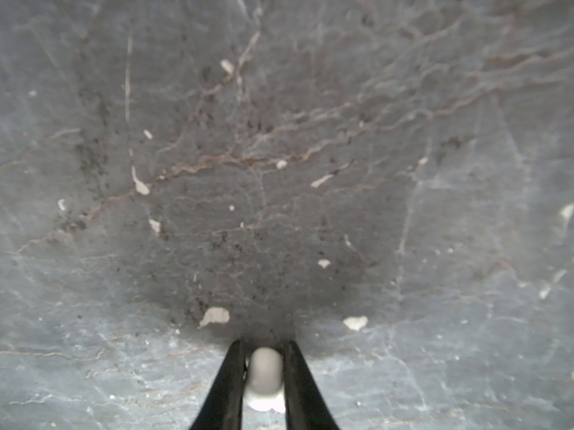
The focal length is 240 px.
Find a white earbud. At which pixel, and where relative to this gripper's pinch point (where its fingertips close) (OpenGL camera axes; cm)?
(263, 372), offset (0.1, -0.3, 0.7)

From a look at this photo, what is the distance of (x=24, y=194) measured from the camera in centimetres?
6.9

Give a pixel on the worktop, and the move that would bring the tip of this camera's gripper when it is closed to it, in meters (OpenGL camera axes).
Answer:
(271, 149), offset (0.005, 0.067, 0.029)

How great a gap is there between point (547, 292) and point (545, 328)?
15 mm

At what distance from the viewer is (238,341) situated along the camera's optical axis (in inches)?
3.61

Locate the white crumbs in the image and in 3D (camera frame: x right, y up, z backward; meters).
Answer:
[214, 316], at (-0.028, -0.036, -0.089)

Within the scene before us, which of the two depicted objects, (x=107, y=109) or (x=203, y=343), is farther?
(x=203, y=343)

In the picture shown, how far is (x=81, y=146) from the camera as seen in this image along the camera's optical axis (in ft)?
0.209

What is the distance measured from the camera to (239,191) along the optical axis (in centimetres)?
6.9

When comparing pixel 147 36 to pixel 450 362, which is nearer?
pixel 147 36

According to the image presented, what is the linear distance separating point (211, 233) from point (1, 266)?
83mm

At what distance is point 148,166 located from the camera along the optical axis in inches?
2.61

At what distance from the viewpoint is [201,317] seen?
8.9cm

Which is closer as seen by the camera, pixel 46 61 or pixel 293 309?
pixel 46 61

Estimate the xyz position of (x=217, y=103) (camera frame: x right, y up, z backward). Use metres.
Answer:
(-0.018, 0.027, -0.060)

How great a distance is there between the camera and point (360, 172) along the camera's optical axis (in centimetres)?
6.8

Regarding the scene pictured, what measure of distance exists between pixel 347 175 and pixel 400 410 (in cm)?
10.5

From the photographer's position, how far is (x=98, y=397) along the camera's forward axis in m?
0.111

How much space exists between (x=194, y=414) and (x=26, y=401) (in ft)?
0.304

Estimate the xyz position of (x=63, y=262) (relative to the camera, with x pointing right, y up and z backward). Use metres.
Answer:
(-0.080, -0.016, -0.079)
